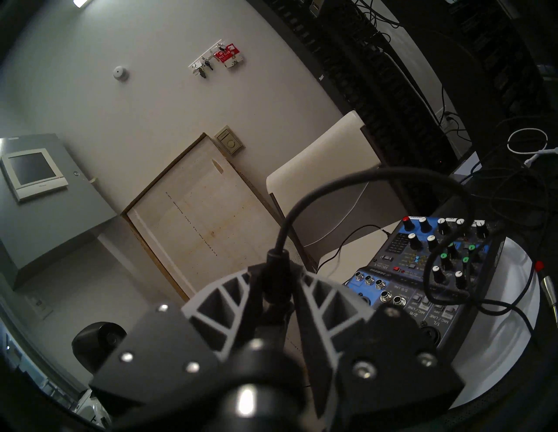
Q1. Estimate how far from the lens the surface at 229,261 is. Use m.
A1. 1.023 metres

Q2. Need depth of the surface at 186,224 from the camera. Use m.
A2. 1.028 metres

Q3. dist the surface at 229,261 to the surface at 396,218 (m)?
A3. 1.000 metres

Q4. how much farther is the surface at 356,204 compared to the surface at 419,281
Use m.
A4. 0.990 metres

